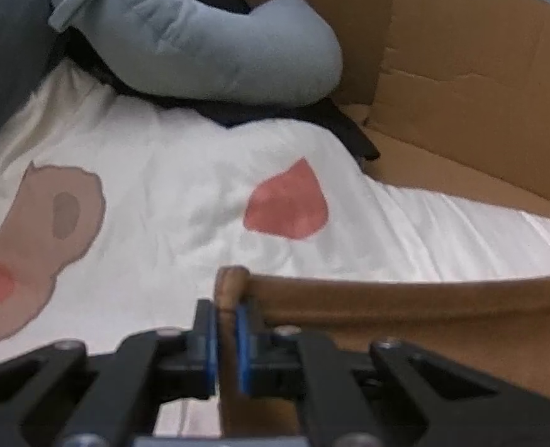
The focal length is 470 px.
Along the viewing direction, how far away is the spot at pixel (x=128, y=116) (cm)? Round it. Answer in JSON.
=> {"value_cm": 36}
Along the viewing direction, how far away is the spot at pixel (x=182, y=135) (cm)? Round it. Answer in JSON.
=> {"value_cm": 34}
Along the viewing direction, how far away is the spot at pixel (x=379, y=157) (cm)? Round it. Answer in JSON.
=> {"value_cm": 52}
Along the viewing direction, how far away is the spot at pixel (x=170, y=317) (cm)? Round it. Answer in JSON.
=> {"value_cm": 27}
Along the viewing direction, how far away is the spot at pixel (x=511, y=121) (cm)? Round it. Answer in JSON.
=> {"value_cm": 48}
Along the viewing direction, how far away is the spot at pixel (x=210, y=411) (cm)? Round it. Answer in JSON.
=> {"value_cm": 24}
